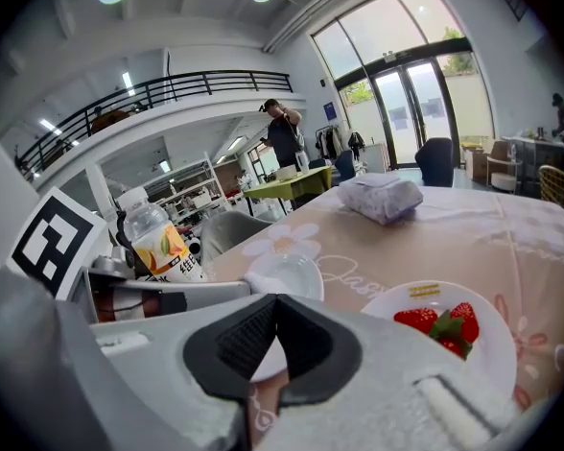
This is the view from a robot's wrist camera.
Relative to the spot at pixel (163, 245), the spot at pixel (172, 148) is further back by 2.58 meters.
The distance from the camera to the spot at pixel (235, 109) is 2.48 meters.
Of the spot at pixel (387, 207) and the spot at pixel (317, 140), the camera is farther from the spot at pixel (317, 140).
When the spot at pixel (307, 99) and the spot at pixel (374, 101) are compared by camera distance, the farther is the spot at pixel (307, 99).
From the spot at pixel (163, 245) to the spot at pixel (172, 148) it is 4.07 meters.
